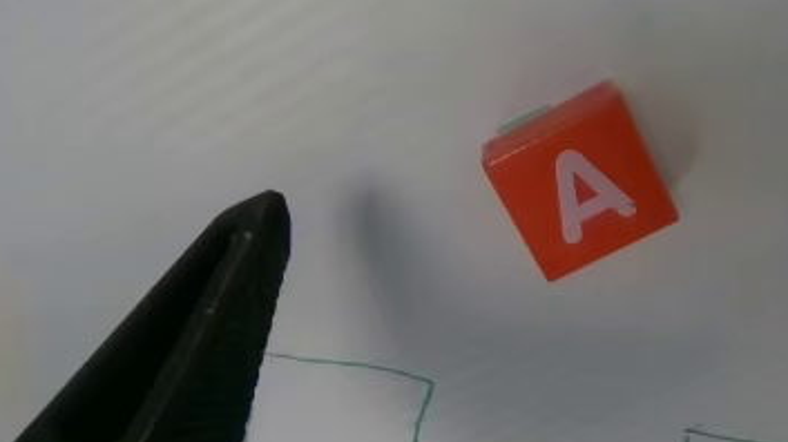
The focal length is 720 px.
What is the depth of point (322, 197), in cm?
15.6
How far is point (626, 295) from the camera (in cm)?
16.7
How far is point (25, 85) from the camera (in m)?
0.15
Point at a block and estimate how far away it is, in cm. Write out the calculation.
Pixel: (568, 164)
Endpoints: (543, 111), (611, 251)
Size in the image = sqrt((611 - 543)**2 + (251 - 111)**2) = 156 px
True size ~ 3.1 cm
Depth = focal length * true size / size in the image = 720 * 3.1 / 156 = 14.3 cm
